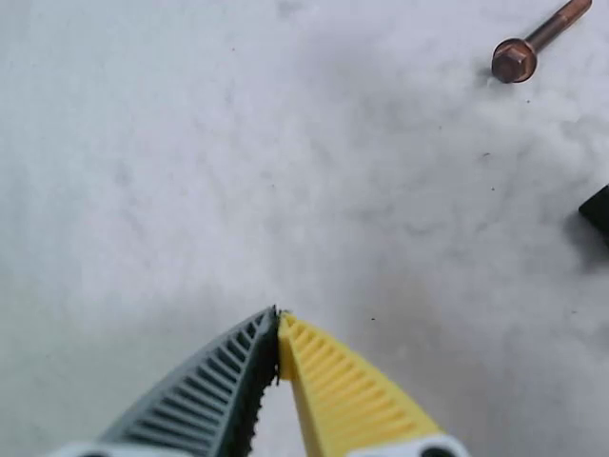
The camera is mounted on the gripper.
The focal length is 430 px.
(1) Is it the surface at (415, 341) or the surface at (181, 122) that's farther from the camera?
Solution: surface at (181, 122)
(2) please estimate depth for the surface at (348, 175)
Report lengths in inches. Round it. Just the number.
Solution: 7
(3) What's the depth to the surface at (197, 142)? Report lengths in inches. Round it. Just the number.
Solution: 7
(4) How far does the camera sit from the surface at (281, 93)? Report lengths in inches. Round it. Just the number.
Solution: 8
(5) how far away is the surface at (107, 142) from the camera in this shot
Report lengths in inches. Round it. Just the number.
Solution: 7
(6) Tell me the distance from the viewpoint to the surface at (359, 269). Report lengths in inches. Round it. Just the number.
Solution: 7
